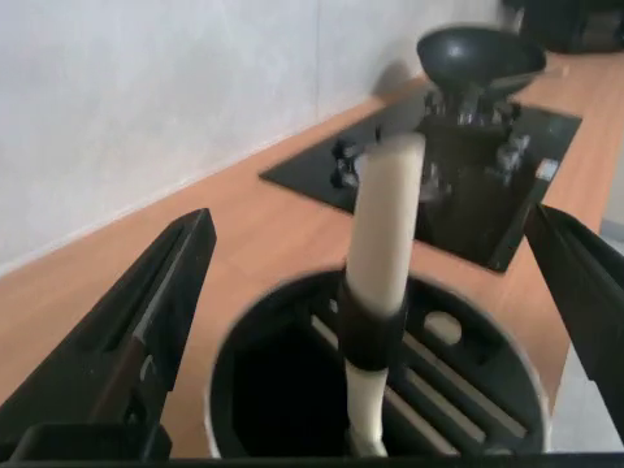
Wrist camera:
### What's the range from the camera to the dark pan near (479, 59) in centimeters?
85.5 centimeters.

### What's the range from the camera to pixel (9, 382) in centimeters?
37.5 centimeters.

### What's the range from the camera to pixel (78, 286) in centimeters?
47.7 centimeters.

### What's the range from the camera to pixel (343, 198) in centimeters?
65.0 centimeters.

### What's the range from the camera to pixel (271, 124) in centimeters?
81.8 centimeters.

